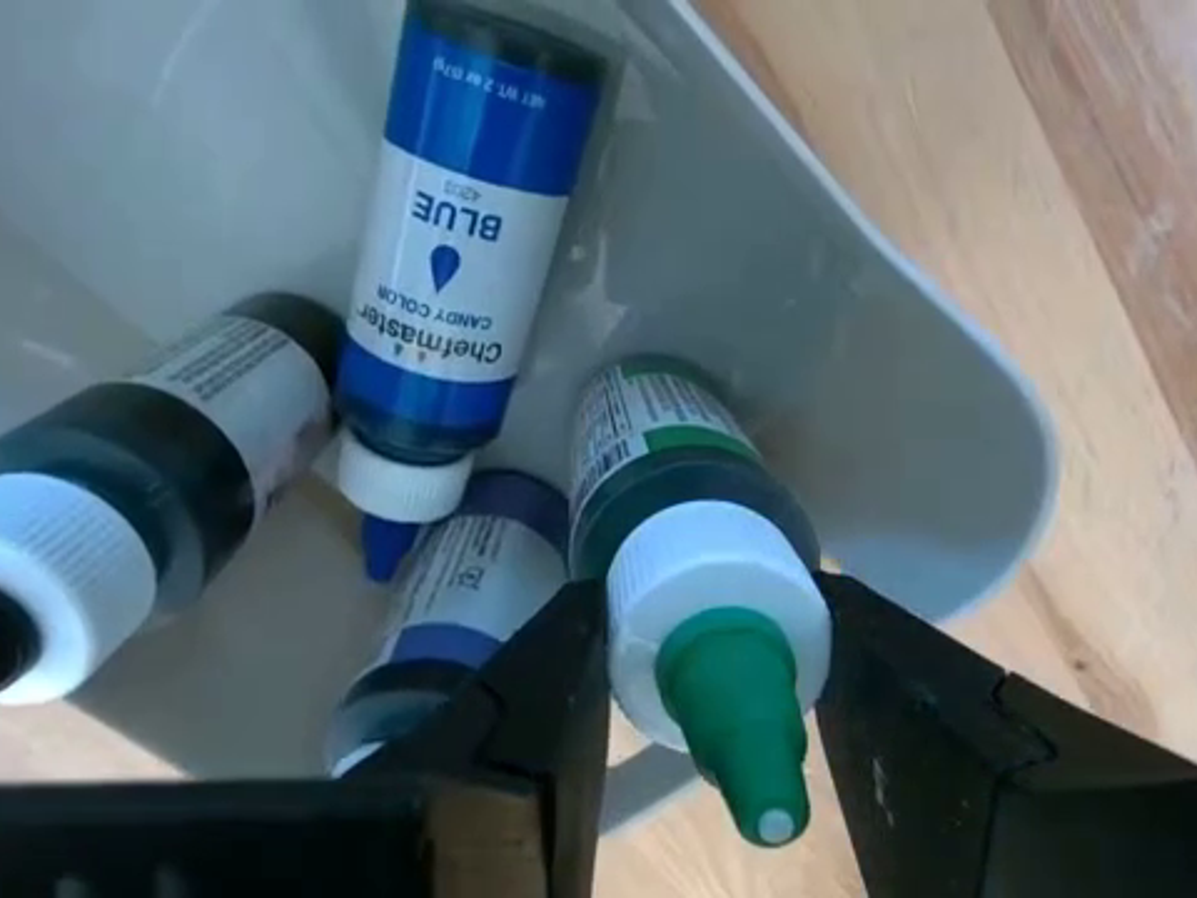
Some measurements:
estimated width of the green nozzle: 0.4 inches
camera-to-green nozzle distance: 3.2 inches
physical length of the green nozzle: 0.9 inches
